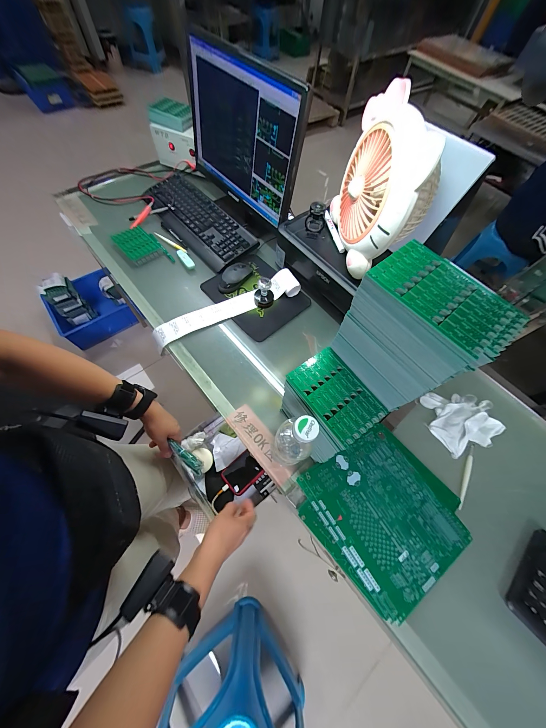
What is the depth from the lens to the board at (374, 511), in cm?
46.1
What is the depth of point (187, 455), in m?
0.49
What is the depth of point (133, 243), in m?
0.71
